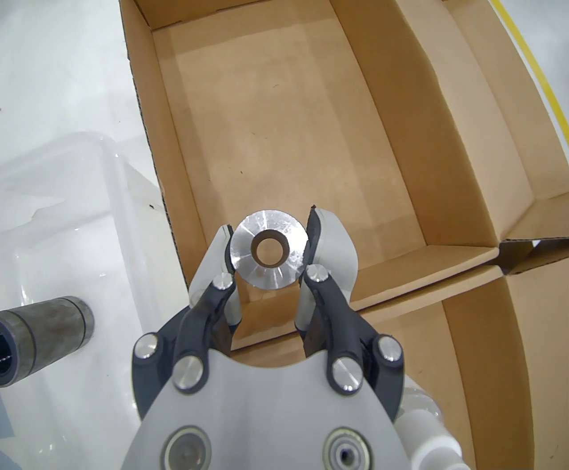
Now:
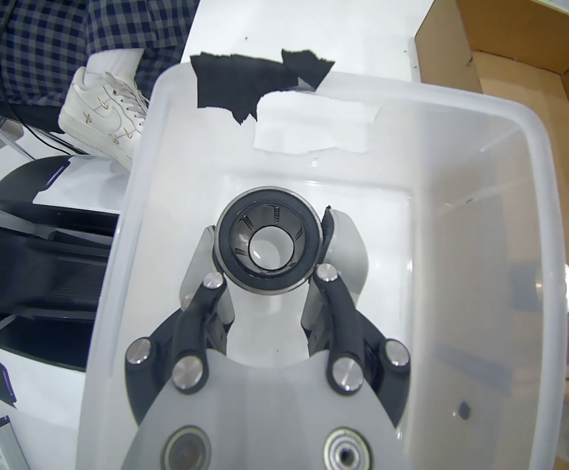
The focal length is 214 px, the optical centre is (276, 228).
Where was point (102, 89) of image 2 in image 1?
out of view
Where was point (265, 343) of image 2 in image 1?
[91, 371]
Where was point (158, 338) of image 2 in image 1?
on the gripper
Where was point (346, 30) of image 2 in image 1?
[81, 52]
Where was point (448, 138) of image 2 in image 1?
[93, 167]
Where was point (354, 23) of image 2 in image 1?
[87, 40]
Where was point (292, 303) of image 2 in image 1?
[99, 333]
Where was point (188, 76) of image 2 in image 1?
out of view
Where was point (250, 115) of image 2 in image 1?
out of view
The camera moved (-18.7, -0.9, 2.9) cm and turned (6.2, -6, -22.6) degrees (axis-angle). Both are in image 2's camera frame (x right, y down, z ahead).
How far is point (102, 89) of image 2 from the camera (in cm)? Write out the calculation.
Same point in image 1: out of view, so can't triangulate
Estimated depth ≈ 28.7 cm
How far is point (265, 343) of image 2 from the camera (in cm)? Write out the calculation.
Same point in image 1: (91, 371)
Lens distortion: too large to triangulate
Estimated depth ≈ 16.8 cm
